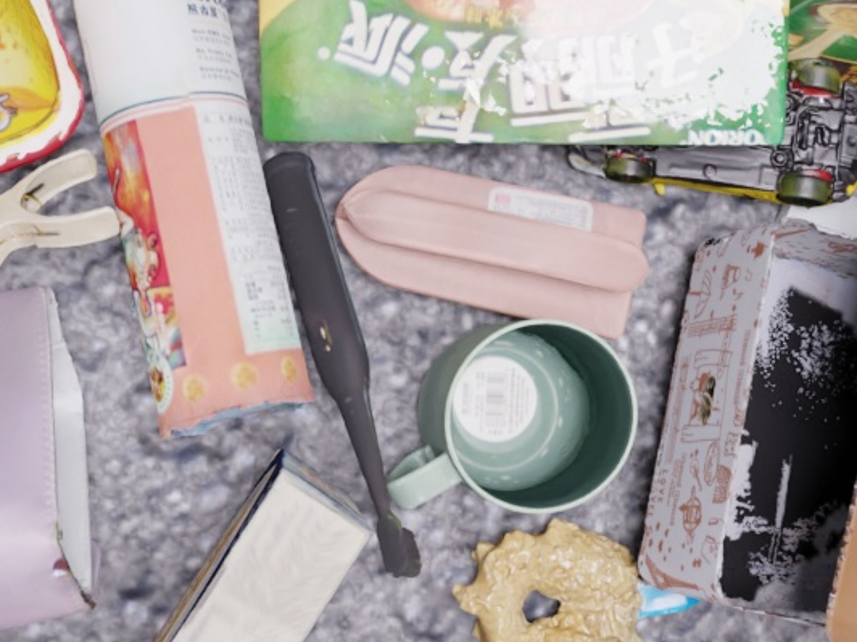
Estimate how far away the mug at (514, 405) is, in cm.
66.9
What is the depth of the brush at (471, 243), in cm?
69.4
